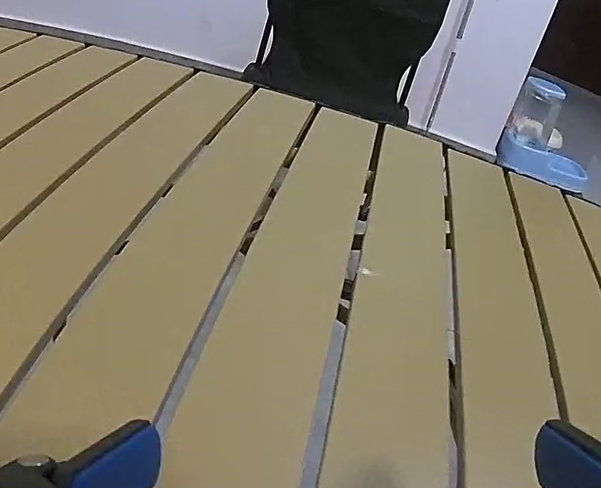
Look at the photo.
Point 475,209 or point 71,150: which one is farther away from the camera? point 475,209
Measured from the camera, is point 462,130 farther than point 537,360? yes
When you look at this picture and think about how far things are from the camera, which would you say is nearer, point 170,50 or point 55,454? point 55,454
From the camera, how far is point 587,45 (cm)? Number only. 350.2
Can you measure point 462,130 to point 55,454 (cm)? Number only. 167.6
